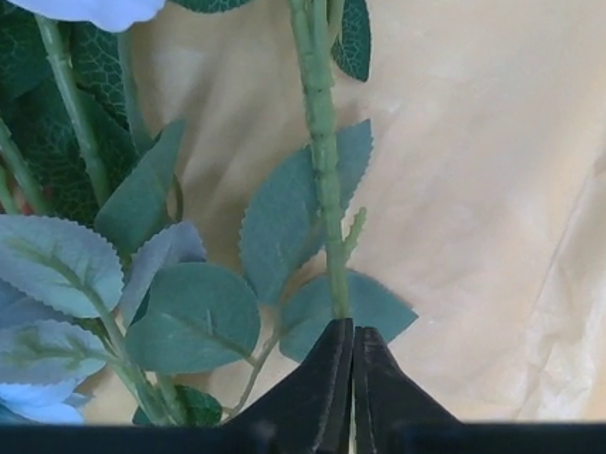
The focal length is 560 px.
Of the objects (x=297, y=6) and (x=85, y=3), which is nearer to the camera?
(x=85, y=3)

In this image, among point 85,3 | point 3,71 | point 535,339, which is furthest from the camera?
point 535,339

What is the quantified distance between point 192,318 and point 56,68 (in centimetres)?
6.0

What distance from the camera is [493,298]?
17.2 centimetres

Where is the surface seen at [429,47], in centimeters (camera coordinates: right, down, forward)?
(3.4, -4.8, 15.0)

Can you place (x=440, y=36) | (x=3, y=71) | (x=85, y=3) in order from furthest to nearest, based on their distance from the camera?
1. (x=440, y=36)
2. (x=3, y=71)
3. (x=85, y=3)

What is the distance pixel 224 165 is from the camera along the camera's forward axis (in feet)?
0.50

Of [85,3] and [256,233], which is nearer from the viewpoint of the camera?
[85,3]

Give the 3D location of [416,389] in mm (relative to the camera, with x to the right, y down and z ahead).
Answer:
(20, 28, 93)

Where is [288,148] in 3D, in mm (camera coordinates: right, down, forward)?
(-3, -21, 152)

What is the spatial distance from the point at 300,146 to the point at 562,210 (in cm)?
8.4

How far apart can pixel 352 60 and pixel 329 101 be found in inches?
0.62

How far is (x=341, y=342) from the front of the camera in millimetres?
122

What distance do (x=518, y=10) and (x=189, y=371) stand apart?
5.07 inches

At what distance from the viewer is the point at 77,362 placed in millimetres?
129

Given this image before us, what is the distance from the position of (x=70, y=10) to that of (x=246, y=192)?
6.8 cm

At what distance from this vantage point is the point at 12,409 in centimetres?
14.1

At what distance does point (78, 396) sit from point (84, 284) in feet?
0.12

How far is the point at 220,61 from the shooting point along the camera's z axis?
144mm

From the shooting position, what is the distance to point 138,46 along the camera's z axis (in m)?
0.14

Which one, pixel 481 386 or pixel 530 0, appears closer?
pixel 530 0

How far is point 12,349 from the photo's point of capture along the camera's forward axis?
0.12 metres

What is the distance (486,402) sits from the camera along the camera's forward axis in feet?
0.60
